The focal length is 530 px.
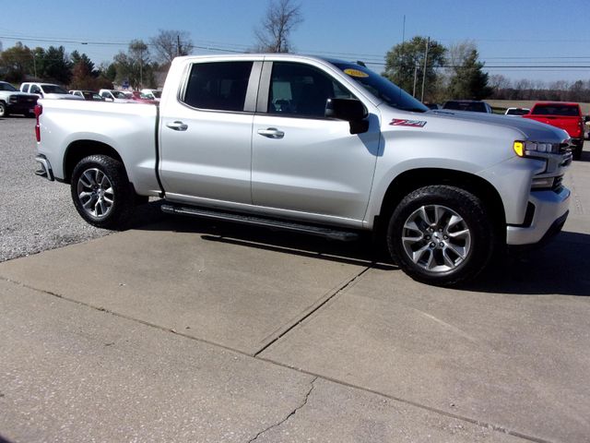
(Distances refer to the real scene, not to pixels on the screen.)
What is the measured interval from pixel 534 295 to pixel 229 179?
3.04 meters

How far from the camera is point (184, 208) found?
5.75 metres

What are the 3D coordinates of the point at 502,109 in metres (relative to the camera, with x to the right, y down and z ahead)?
(23.73, -12.79, 60.28)

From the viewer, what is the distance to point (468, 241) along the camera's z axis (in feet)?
14.7

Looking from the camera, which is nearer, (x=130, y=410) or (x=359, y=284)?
(x=130, y=410)

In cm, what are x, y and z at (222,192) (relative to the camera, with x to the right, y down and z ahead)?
(-75, -30, 545)

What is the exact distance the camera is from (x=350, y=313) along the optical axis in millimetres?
4129

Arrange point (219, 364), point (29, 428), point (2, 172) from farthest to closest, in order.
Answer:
1. point (2, 172)
2. point (219, 364)
3. point (29, 428)

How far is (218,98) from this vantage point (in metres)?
5.46

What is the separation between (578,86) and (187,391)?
285 feet

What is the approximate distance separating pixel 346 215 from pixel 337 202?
150 millimetres

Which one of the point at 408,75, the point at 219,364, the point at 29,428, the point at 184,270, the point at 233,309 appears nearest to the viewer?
the point at 29,428

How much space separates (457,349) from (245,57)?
3560 mm

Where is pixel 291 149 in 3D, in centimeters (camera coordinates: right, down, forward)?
(-3, -67, 496)

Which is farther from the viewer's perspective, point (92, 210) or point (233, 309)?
point (92, 210)

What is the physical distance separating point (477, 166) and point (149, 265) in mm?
3115

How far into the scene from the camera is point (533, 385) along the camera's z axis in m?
3.18

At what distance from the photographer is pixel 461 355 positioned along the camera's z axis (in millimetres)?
3516

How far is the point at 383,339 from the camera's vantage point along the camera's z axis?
371cm

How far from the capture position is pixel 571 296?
4.60m

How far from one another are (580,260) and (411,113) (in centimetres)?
262

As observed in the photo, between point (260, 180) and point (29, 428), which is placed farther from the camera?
point (260, 180)

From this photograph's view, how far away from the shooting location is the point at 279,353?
3.48m
